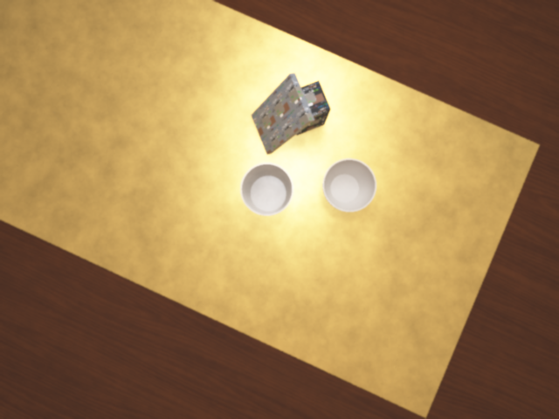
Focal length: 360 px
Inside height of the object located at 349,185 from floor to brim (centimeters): 6.6
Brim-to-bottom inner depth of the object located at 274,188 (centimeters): 9.7
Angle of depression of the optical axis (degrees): 86
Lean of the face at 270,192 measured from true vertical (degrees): 90
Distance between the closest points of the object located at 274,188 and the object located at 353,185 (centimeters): 7.4
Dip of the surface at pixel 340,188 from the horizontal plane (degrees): 0
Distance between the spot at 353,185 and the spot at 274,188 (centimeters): 20.6
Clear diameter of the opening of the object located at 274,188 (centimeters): 11.9
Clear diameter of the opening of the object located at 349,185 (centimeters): 12.5
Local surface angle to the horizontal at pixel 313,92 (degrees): 0
